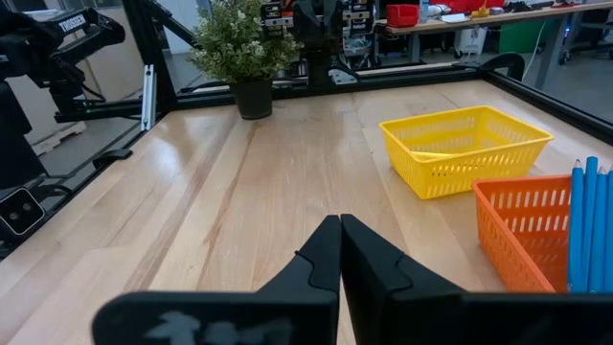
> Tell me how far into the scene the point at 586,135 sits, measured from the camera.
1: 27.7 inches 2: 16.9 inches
2: 16.9 inches
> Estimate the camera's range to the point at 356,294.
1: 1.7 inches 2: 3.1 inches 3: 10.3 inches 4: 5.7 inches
2: 3.1 inches
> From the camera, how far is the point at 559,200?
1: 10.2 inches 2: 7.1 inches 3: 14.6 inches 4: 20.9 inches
1: 10.2 inches
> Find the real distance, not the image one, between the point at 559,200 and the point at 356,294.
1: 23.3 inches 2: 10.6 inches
2: 10.6 inches
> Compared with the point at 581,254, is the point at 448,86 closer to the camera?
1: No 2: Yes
1: No
